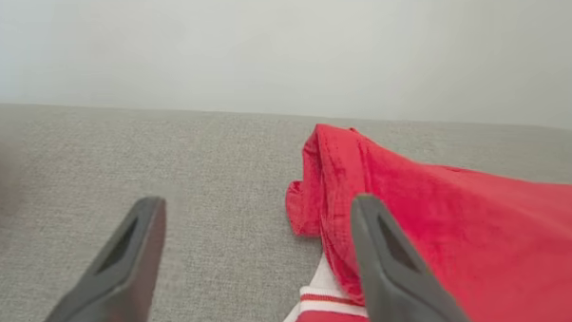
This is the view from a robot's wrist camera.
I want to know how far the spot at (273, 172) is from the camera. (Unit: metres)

It's 0.318 m away.

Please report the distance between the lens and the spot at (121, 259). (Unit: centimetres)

Estimated at 8.7 cm.

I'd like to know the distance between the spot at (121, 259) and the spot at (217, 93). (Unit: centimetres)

approx 50.6 cm

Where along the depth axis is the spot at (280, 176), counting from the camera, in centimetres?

Roughly 31.4 cm from the viewpoint.

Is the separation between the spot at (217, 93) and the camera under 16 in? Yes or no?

no

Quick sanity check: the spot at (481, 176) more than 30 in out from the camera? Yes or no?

no

